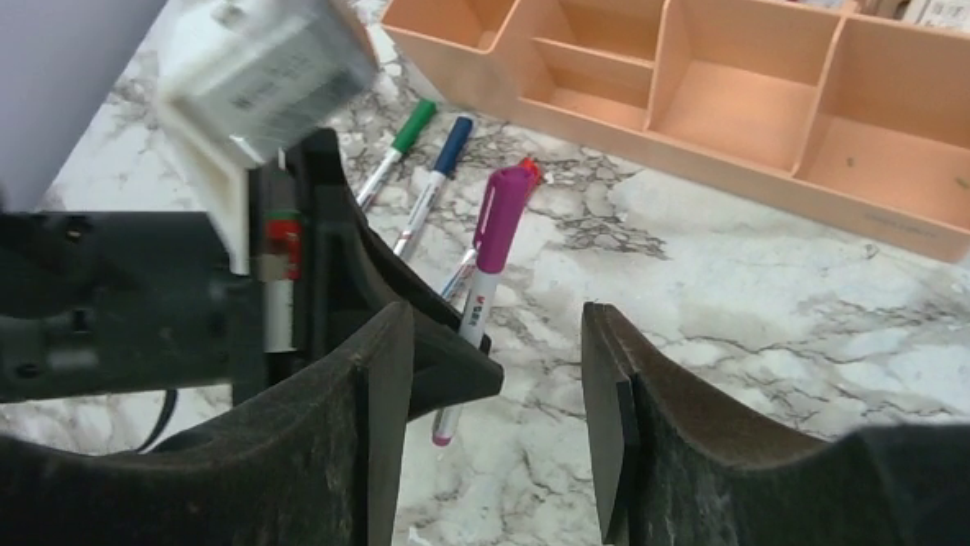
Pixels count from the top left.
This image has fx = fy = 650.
the pen at (x=508, y=191) is the destination; in depth from the camera, the green cap at (x=423, y=110) goes closer
To place the organizer at (x=854, y=118) at the pen at (x=508, y=191), the robot would have to move it horizontally to the left in the image.
Horizontally in the image, the organizer at (x=854, y=118) is, relative to the green cap at (x=423, y=110), to the right.
the depth move for the pen at (x=508, y=191) to reach the organizer at (x=854, y=118), relative to the camera, is farther
